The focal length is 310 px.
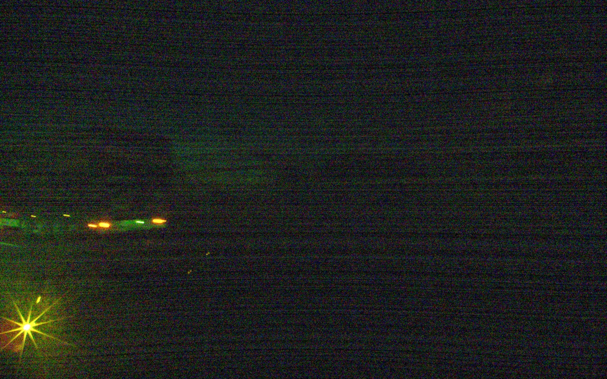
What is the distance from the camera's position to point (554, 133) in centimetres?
1157

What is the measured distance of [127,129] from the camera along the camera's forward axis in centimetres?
950

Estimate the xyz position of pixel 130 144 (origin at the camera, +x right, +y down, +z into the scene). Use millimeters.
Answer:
(-5338, -1499, 9559)

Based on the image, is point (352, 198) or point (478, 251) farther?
point (352, 198)

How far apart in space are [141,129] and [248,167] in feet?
23.9

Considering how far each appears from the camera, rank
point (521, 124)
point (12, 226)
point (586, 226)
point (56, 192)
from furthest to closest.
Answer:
1. point (12, 226)
2. point (56, 192)
3. point (521, 124)
4. point (586, 226)

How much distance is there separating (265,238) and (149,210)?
409cm

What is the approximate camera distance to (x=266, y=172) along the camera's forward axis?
1617cm

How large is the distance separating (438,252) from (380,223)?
3.43m

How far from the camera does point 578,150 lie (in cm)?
1181

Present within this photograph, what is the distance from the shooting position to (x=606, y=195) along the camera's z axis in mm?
10622

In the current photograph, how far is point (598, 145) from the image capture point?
9.54 meters

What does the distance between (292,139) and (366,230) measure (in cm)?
572

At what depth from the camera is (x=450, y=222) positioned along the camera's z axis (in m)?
10.7

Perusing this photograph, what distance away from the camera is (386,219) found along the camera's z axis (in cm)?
1187

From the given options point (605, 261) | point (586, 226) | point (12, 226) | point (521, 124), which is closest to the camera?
point (605, 261)

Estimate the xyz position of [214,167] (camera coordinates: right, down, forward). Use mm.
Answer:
(-5262, -1577, 18228)

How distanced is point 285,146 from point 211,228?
18.2ft

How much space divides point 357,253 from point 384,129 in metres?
6.27

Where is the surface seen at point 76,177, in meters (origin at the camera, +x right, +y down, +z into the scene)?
(-7.82, -0.60, 10.67)

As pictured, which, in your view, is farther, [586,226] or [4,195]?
[4,195]

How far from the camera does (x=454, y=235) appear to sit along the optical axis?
1145cm

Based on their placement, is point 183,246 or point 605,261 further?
point 183,246
